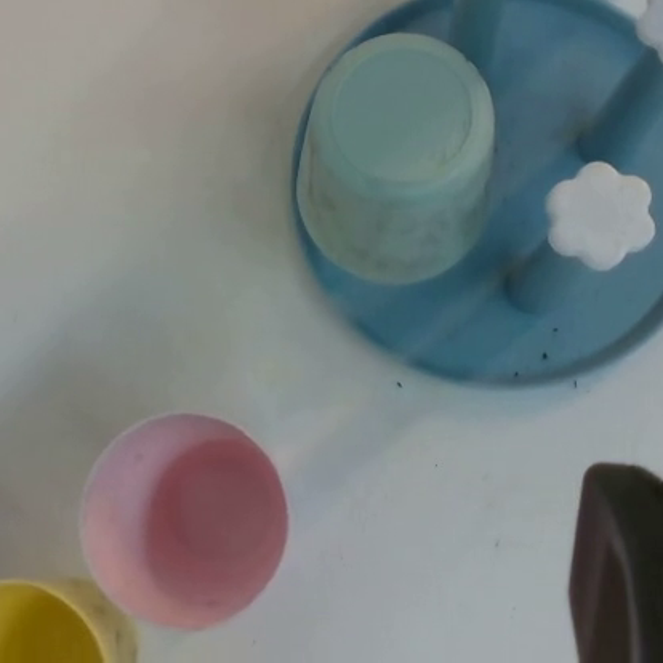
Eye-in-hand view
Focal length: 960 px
If this photo were printed mirror-reversed across a two-page spread, which page would the yellow cup @ (10,622) be on, left or right?
Right.

If the photo were cut vertically halfway between the light blue cup @ (394,170) and the yellow cup @ (10,622), would the light blue cup @ (394,170) be on the right or left piece?
Right.

